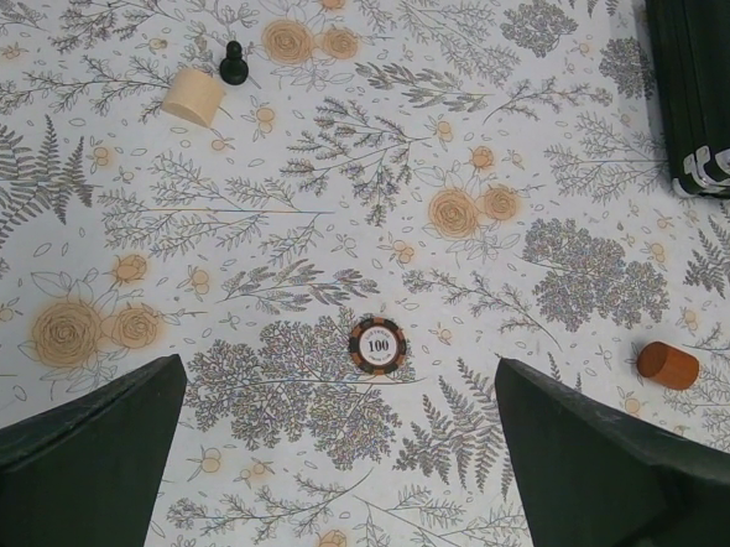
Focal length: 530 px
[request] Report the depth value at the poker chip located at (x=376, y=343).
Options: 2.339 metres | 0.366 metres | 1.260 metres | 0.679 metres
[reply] 0.366 metres
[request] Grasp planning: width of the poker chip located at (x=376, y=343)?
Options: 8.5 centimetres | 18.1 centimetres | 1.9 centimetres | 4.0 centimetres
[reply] 4.0 centimetres
